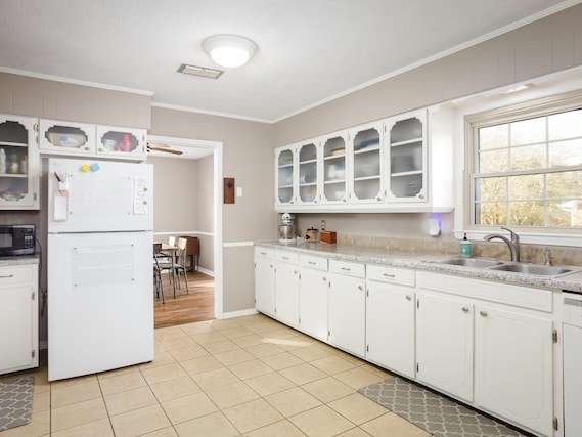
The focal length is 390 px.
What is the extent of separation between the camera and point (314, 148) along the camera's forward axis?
435 centimetres

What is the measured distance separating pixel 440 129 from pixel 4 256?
3671mm

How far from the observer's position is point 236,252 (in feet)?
15.6

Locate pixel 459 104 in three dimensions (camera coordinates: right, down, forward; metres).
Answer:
(1.33, -0.89, 3.12)

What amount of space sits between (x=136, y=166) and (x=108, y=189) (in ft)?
0.95

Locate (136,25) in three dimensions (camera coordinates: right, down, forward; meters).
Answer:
(-0.99, -1.24, 2.53)

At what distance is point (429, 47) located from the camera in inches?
114

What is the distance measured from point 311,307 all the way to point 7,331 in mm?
2518

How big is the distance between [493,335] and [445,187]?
1.26 m

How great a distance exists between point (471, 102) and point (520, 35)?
63 centimetres

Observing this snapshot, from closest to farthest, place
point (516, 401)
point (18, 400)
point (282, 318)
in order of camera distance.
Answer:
point (516, 401) < point (18, 400) < point (282, 318)

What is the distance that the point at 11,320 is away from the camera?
3.01 m

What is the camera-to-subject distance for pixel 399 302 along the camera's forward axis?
291 cm

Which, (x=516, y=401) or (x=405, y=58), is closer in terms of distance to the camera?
(x=516, y=401)

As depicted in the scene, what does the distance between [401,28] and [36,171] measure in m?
3.14

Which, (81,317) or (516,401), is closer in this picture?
(516,401)

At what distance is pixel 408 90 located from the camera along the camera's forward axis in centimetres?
325

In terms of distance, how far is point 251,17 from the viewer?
2450 mm

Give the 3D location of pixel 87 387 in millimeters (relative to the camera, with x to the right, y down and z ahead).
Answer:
(-1495, 1239, 2879)

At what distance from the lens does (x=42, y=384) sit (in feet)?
9.55

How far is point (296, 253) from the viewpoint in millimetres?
4056

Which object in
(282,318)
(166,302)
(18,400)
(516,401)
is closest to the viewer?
(516,401)

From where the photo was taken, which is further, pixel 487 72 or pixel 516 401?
pixel 487 72
